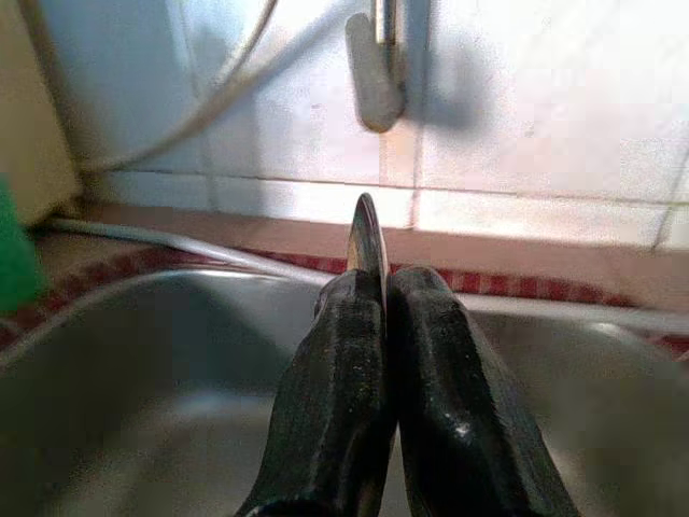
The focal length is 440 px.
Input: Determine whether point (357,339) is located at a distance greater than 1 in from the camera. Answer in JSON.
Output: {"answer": true}
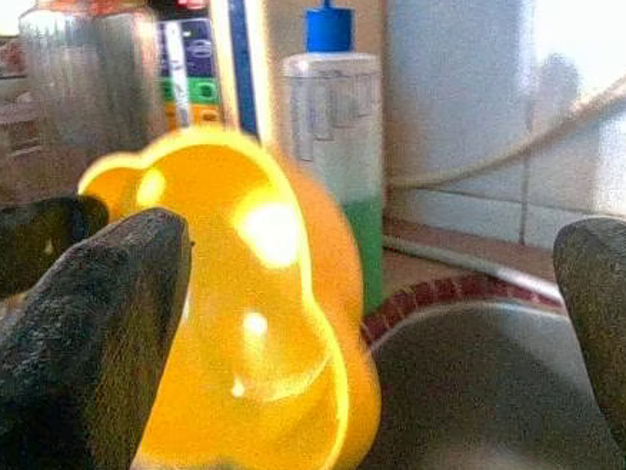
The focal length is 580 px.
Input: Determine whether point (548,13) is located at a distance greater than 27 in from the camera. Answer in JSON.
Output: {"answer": false}
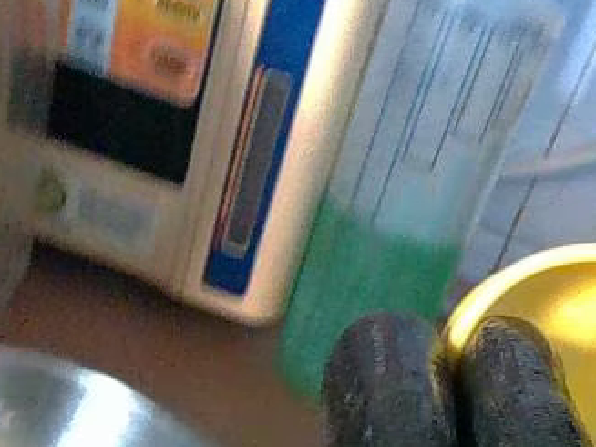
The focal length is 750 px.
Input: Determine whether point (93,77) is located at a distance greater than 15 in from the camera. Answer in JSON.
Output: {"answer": false}
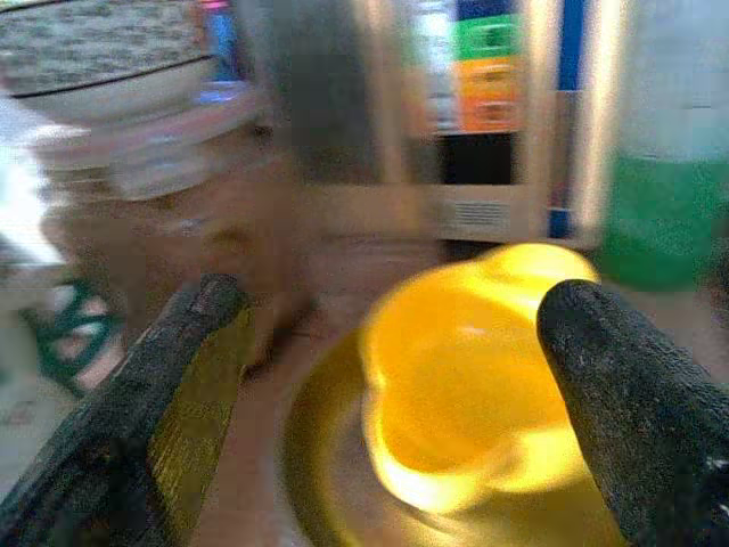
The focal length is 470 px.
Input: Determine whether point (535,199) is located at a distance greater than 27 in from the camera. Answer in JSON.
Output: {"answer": false}
